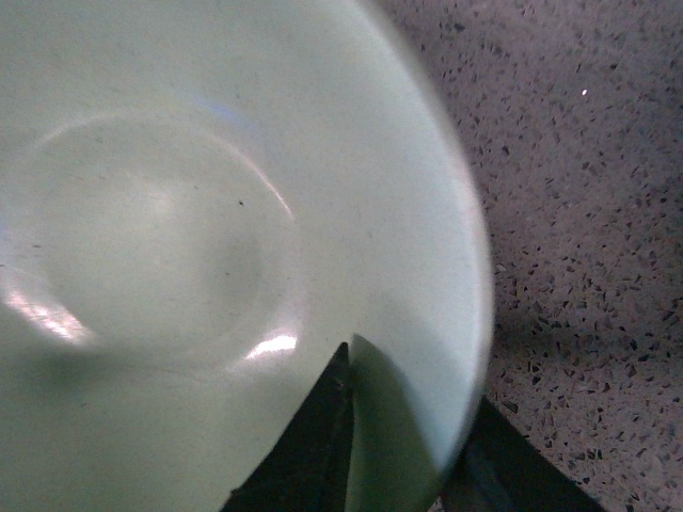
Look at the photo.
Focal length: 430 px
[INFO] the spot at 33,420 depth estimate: 11.4 centimetres
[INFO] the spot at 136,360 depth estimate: 11.7 centimetres
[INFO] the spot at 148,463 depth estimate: 11.2 centimetres
